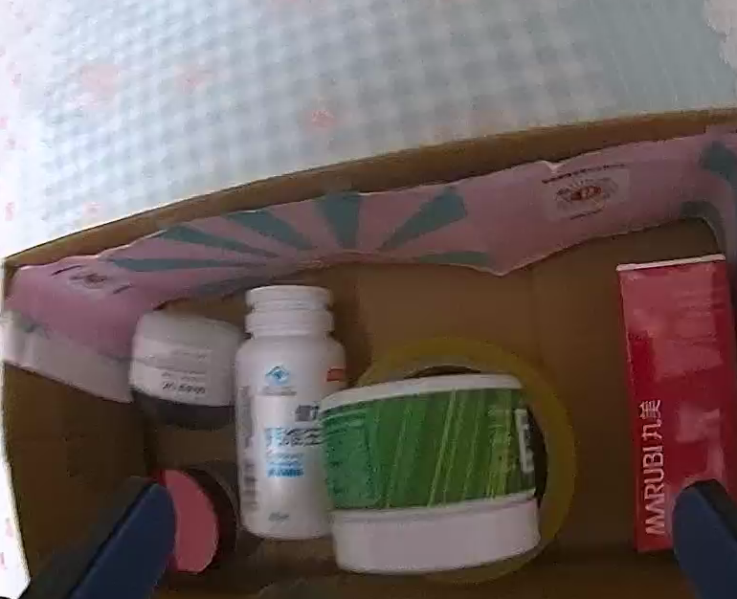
How far away does the spot at pixel column 614, row 349 sit from the point where this was shot?
approx. 22.3 centimeters
How far away does the spot at pixel column 583, row 243 sit from the point where this was shot?
approx. 23.1 centimeters
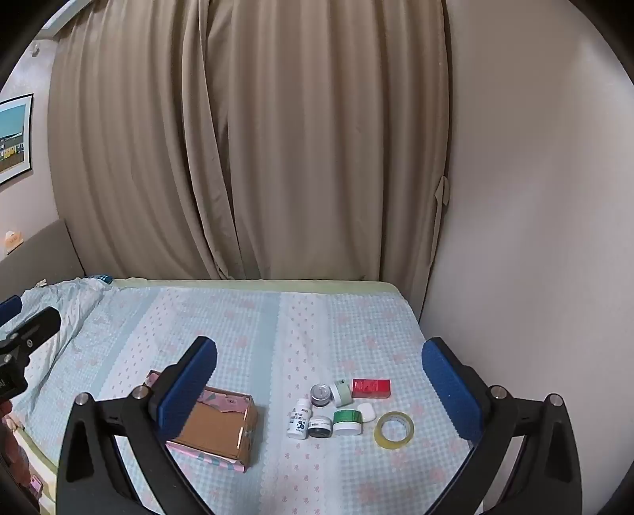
How far away does the spot at pixel column 424, row 433 sit from the point where this was shot?
approx. 47.1 centimeters
How far away does the spot at pixel column 209, row 274 sit from the point where this was shot?
approx. 107.4 centimeters
